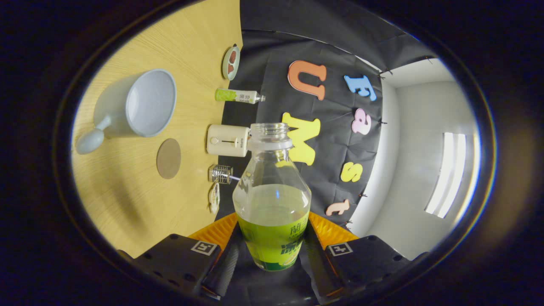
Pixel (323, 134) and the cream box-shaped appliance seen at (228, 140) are 26 inches apart.
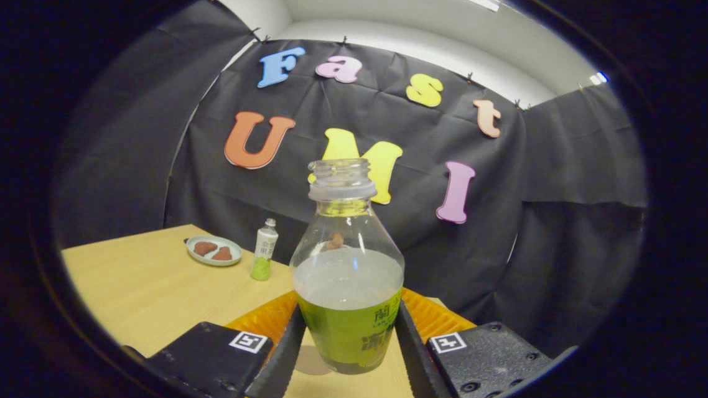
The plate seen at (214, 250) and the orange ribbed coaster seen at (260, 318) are 25 inches apart.
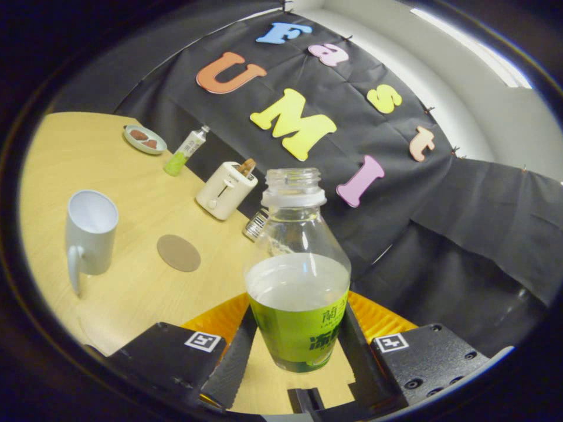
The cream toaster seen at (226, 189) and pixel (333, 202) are 22 inches apart.
